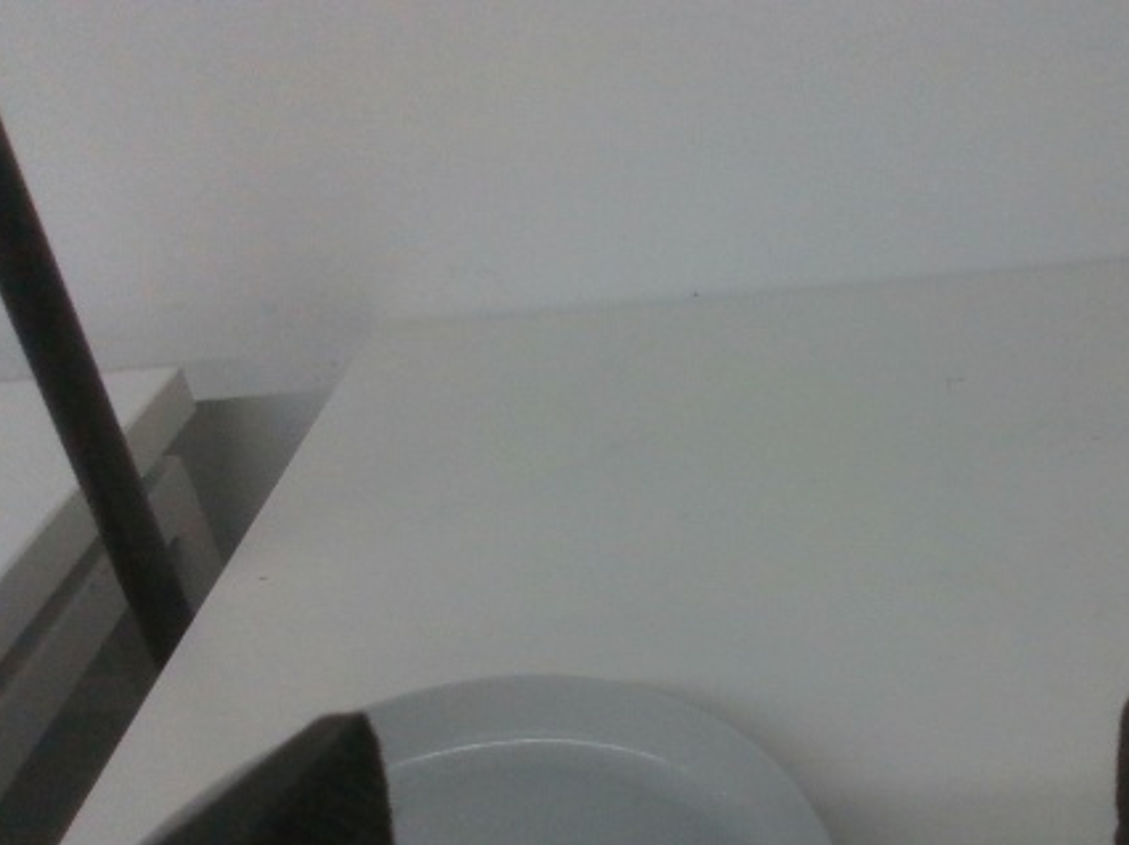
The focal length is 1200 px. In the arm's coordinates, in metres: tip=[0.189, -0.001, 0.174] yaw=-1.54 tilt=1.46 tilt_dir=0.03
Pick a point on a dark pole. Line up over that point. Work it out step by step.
Dark pole: at (109, 478)
Going straight down, the gripper lands: below the image
Gap right in the image ≈ -0.223 m
Gap up in the image ≈ 0.280 m
Image right, in the arm's axes = (cos(yaw), sin(yaw)) = (cos(-1.54), sin(-1.54)) = (0.031, -1.000)
Image up, in the arm's axes = (-sin(yaw), cos(yaw)) = (1.000, 0.031)
Move = gap right × image right + gap up × image up = -0.223 × (0.031, -1.000) + 0.280 × (1.000, 0.031) = (0.273, 0.232) m
Target = tip + move = (0.189, -0.001) + (0.273, 0.232) = (0.462, 0.231) m
Distance to move = √(0.273² + 0.232²) = 0.358 m
Lined up already (within 0.02 m)? 0.358 ≥ 0.02, so no
